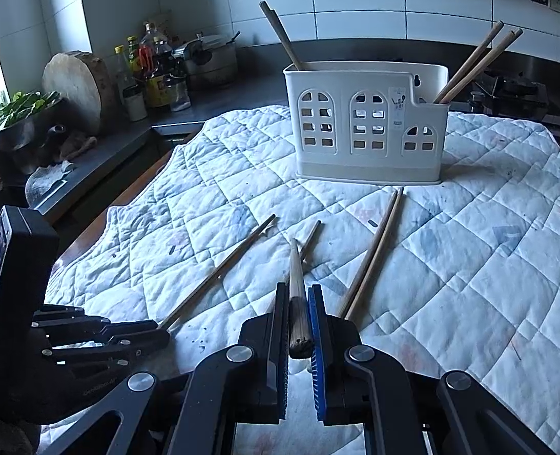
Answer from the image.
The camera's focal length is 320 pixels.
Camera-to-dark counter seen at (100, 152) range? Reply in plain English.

71.8 cm from the camera.

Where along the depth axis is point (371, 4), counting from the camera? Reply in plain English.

It's about 86.6 cm away.

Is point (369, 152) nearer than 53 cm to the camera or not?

yes

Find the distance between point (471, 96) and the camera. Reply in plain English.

63.8 cm, roughly.

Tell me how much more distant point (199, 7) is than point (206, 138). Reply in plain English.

Close to 44.0 cm.

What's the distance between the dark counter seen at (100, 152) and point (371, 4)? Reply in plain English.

roughly 99.0 cm

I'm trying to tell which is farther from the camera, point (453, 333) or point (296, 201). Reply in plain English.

Point (296, 201) is farther.

